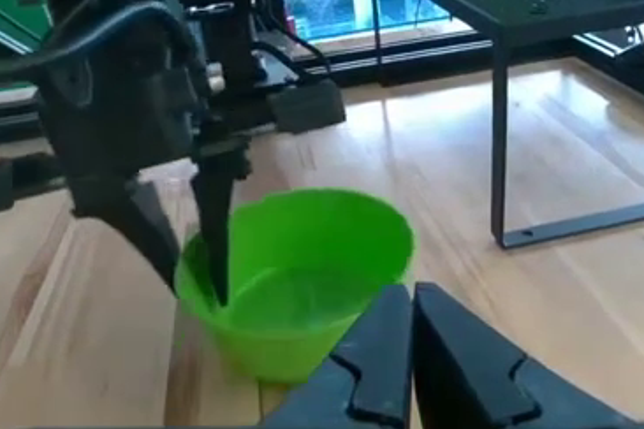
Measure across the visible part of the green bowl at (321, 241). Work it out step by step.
Real size: about 10.8 cm
Edge pixels: (216, 341), (361, 194)
Apparent size = sqrt((361 - 216)^2 + (341 - 194)^2) = 206 px
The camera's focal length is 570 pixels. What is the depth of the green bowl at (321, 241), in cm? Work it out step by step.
Depth = focal length * real size / apparent size = 570 * 10.8 / 206 = 29.9 cm
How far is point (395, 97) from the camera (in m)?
0.577
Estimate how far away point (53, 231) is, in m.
0.419
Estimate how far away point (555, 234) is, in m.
0.352
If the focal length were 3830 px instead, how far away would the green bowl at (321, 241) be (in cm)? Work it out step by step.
Depth = focal length * real size / apparent size = 3830 * 10.8 / 206 = 200.8 cm
